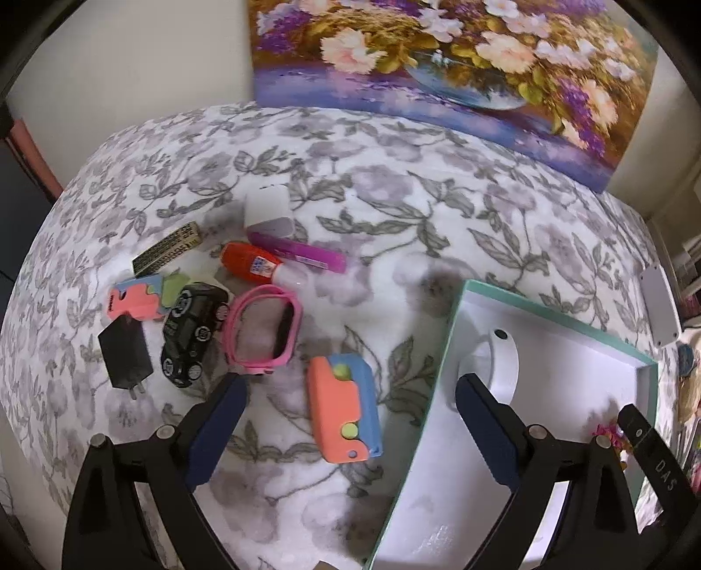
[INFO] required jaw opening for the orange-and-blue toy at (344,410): 1.7 in
